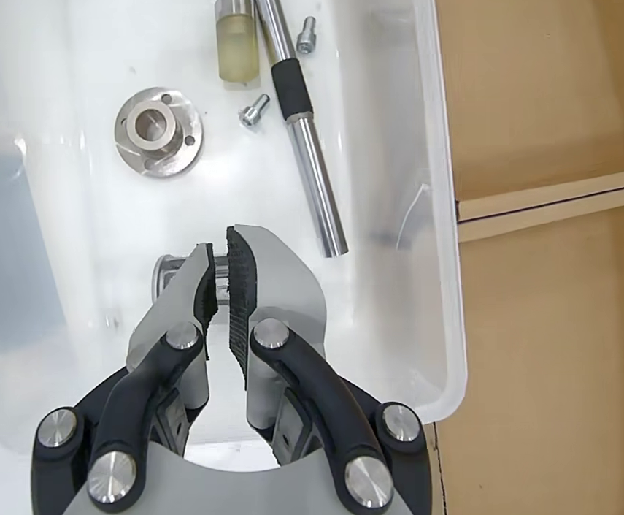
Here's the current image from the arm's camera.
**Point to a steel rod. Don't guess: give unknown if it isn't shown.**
x=290, y=82

